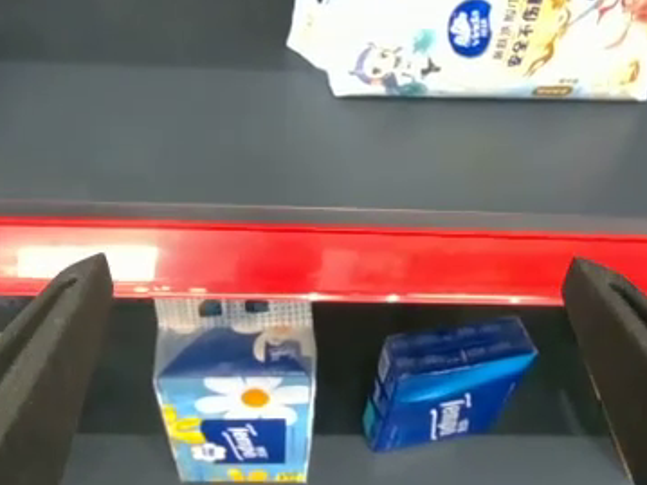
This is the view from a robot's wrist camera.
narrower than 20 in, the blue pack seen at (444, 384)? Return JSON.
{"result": true}
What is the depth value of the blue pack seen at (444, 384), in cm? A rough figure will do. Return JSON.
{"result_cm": 59}
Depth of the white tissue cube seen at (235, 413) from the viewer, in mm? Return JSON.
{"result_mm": 540}
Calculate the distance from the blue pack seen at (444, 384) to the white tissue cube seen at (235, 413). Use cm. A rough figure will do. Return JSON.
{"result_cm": 21}
